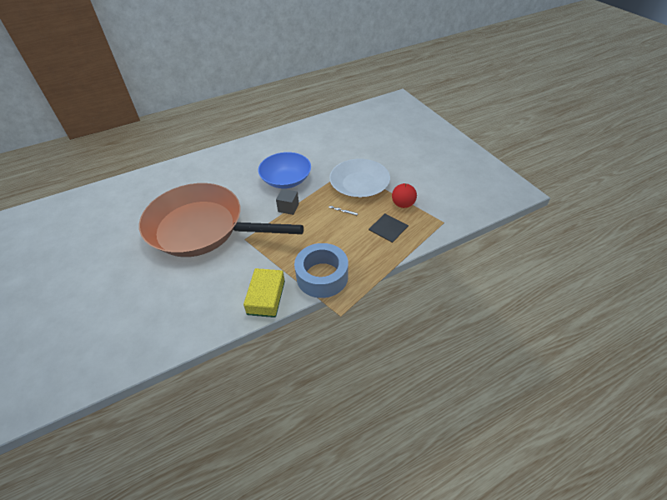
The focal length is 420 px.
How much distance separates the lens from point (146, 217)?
1021mm

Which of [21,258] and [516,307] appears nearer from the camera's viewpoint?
[21,258]

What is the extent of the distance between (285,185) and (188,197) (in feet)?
0.836

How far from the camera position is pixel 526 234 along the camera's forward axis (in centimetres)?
224.5

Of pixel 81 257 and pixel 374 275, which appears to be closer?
pixel 374 275

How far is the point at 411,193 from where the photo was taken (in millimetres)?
1028

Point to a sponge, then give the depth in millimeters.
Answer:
(264,292), 858 millimeters

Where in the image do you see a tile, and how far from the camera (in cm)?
(388, 227), 101.8 cm

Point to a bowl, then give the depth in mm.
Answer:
(284, 169), 1181 mm

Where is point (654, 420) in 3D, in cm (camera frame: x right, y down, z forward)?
(121.6, 64.5, 158.9)

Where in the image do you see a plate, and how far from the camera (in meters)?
[359,177], 1.147 meters

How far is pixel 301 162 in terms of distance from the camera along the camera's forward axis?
3.835 feet

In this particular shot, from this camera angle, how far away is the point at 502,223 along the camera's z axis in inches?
41.28

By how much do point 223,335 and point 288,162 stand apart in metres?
0.549

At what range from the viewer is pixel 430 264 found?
2126 millimetres

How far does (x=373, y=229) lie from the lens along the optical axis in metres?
1.015

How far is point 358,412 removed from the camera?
1641mm

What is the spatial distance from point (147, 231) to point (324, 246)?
1.421ft

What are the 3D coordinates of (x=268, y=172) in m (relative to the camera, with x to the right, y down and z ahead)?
(-0.181, -0.215, 1.159)

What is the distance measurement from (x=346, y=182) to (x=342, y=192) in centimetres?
6.6
